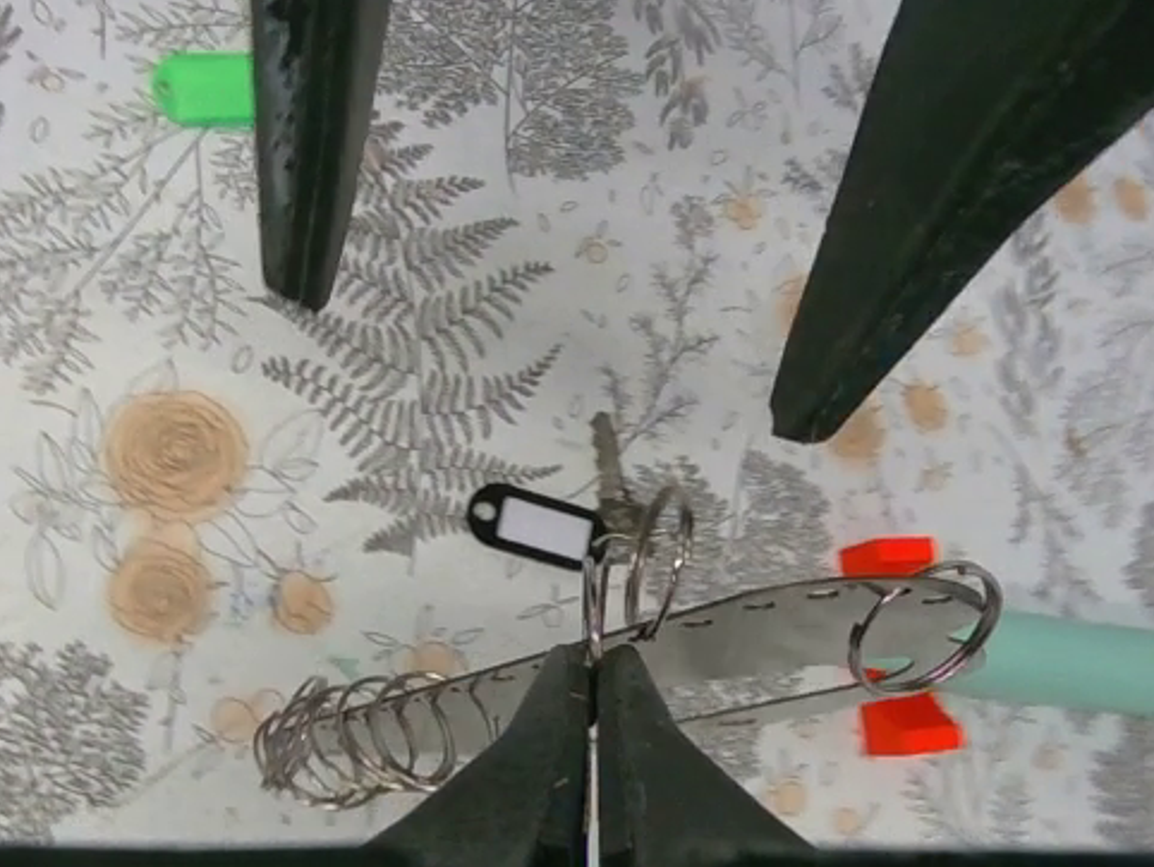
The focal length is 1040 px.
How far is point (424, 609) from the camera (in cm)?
32.4
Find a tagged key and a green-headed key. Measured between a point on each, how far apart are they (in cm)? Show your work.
Tagged key: pixel (535, 525), depth: about 34.0 cm
Green-headed key: pixel (204, 85), depth: about 32.3 cm
Gap in the image plane: about 17.2 cm
Depth gap = 34.0 - 32.3 = 1.7 cm
Distance = sqrt(gap in the image plane^2 + depth gap^2) = sqrt(17.2^2 + 1.7^2) = 17.3 cm
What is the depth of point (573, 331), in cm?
36.1
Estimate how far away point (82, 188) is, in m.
0.310
